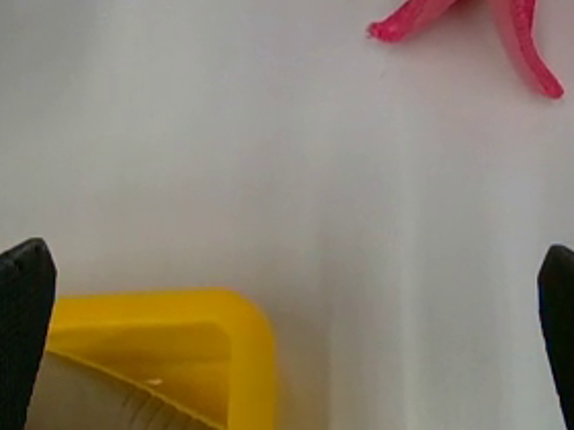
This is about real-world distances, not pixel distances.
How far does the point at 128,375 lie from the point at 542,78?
18.6cm

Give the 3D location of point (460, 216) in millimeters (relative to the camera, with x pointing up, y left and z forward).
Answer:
(0, -66, 306)

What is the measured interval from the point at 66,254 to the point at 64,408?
0.084 metres

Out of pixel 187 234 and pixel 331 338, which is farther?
pixel 187 234

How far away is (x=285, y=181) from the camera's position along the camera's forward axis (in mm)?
331

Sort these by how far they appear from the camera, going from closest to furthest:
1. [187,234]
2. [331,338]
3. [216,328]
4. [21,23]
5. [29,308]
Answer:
1. [29,308]
2. [216,328]
3. [331,338]
4. [187,234]
5. [21,23]

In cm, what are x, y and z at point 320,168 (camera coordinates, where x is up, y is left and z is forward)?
(1.9, -1.4, 32.8)

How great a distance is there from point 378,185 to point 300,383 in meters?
0.083

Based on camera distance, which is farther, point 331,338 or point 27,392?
point 331,338

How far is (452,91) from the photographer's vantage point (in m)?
0.322

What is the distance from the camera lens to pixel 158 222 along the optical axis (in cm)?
34.2

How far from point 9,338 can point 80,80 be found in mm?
265

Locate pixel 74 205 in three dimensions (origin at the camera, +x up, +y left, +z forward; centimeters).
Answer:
(0.4, 9.3, 35.6)

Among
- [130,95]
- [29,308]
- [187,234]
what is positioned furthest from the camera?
[130,95]

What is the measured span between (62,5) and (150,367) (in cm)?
19.6

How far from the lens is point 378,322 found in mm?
302

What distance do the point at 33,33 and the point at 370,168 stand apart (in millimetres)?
188

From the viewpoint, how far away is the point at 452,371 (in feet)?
0.949

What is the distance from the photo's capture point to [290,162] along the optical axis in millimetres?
333

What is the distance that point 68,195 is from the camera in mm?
358

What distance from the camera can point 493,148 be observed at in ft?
1.017

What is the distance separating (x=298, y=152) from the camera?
33.3cm

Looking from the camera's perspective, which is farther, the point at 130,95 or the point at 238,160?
the point at 130,95
